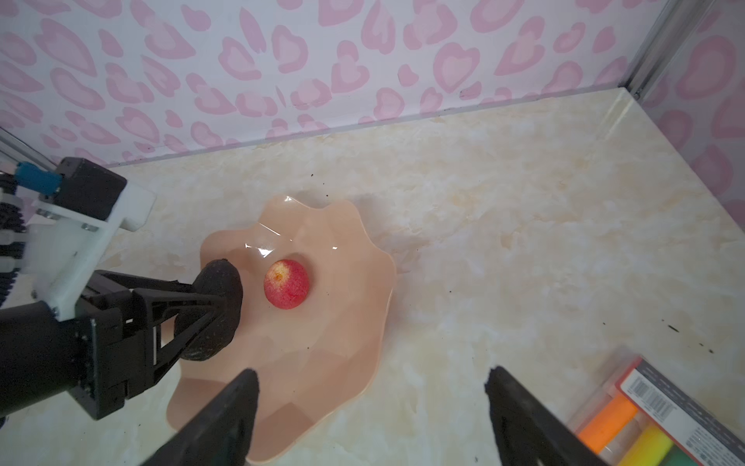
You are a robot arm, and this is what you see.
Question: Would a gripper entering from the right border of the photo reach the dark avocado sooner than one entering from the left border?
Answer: No

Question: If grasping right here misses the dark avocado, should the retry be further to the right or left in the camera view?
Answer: Left

